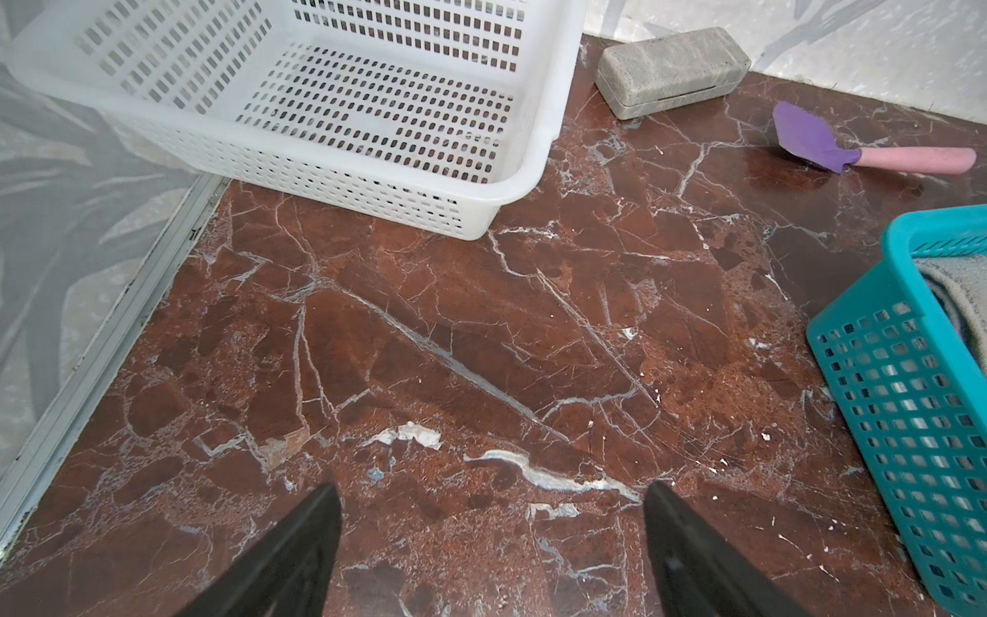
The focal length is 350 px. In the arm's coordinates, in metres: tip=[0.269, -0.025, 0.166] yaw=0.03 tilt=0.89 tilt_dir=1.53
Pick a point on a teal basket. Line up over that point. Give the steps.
Teal basket: at (869, 335)
Where the gripper would land: (466, 488)
Offset right in the image ≈ 0.276 m
Offset up in the image ≈ 0.089 m
Image right, in the arm's axes = (cos(yaw), sin(yaw)) = (cos(0.03), sin(0.03)) = (1.000, 0.030)
Image up, in the arm's axes = (-sin(yaw), cos(yaw)) = (-0.030, 1.000)
Move = offset right × image right + offset up × image up = 0.276 × (1.000, 0.030) + 0.089 × (-0.030, 1.000) = (0.273, 0.097) m
Goal = tip + move = (0.269, -0.025) + (0.273, 0.097) = (0.542, 0.072) m
Length of the move = √(0.273² + 0.097²) = 0.290 m
Lined up before moving (within 0.02 m)? 0.290 ≥ 0.02, so no
